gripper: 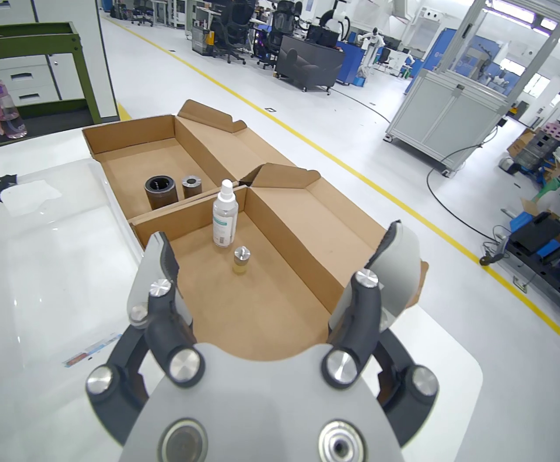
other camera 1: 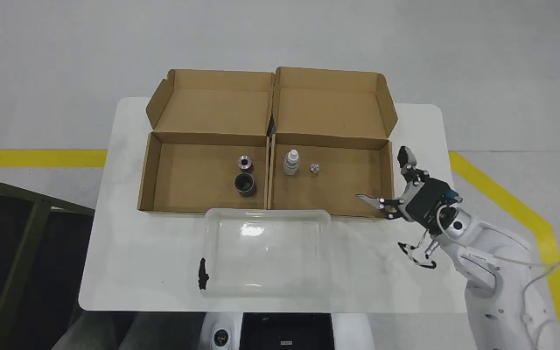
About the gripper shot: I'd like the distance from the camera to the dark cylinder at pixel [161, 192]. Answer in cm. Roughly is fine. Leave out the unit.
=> 36
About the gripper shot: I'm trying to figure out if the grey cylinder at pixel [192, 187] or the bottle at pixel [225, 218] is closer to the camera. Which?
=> bottle
